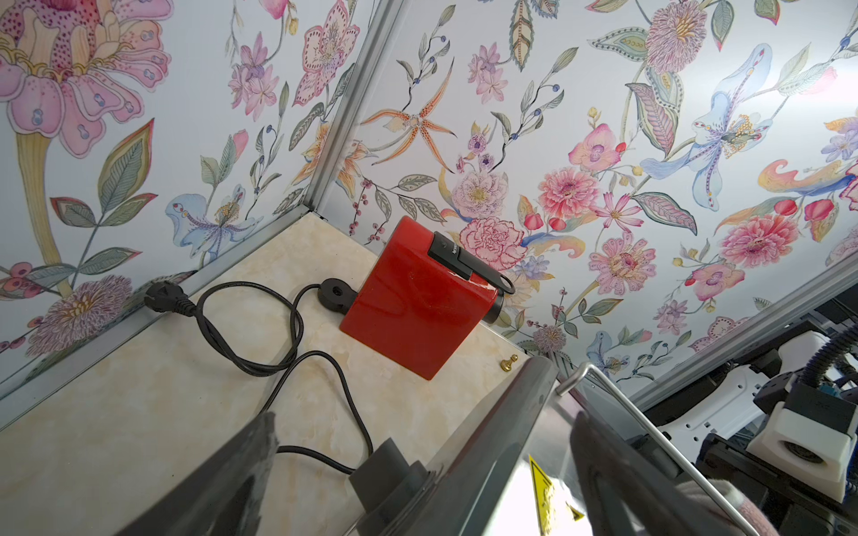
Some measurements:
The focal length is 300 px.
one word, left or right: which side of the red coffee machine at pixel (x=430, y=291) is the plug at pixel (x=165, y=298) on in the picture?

Left.

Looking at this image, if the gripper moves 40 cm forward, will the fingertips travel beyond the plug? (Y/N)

Y.

